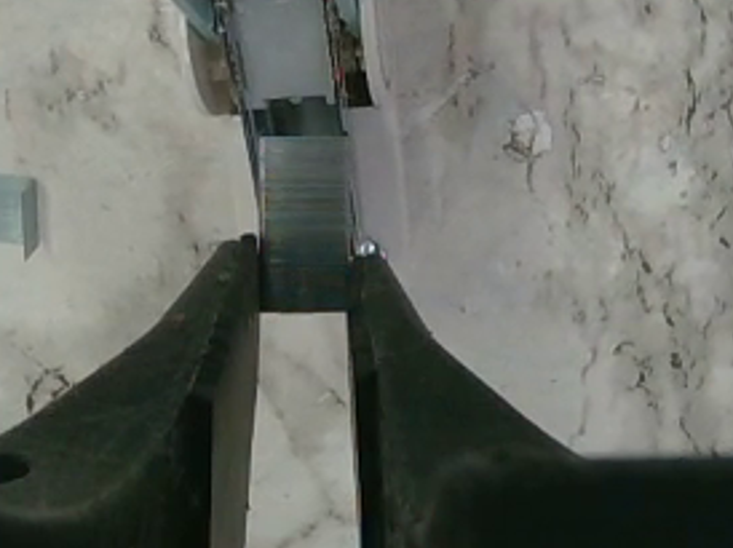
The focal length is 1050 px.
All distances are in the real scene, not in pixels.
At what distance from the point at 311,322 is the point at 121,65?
56mm

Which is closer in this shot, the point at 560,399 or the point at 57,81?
the point at 57,81

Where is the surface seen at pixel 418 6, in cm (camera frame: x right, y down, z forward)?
(0.8, -4.2, 16.0)

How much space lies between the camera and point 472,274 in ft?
0.60

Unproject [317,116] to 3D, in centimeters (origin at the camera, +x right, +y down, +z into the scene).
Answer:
(-0.7, -2.2, 14.6)

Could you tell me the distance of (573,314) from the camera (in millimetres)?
184

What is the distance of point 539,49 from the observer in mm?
162

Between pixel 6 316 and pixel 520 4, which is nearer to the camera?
pixel 520 4

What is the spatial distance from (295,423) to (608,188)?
2.87 inches

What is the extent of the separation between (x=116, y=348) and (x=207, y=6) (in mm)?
81

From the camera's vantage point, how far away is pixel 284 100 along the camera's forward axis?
0.14 metres

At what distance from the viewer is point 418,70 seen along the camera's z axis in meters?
0.17

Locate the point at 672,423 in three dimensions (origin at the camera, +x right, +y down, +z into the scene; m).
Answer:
(0.055, 0.026, 0.193)

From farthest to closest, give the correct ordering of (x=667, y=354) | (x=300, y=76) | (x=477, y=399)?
(x=667, y=354)
(x=300, y=76)
(x=477, y=399)

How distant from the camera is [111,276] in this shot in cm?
18.8

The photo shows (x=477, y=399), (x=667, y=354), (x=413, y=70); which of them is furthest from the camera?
(x=667, y=354)

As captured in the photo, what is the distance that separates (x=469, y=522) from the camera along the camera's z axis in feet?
0.13

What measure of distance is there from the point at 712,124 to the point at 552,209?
0.03m

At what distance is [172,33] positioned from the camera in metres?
0.17

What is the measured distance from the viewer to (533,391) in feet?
0.63

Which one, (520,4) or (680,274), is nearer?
(520,4)

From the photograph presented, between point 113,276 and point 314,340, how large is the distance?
0.123 feet
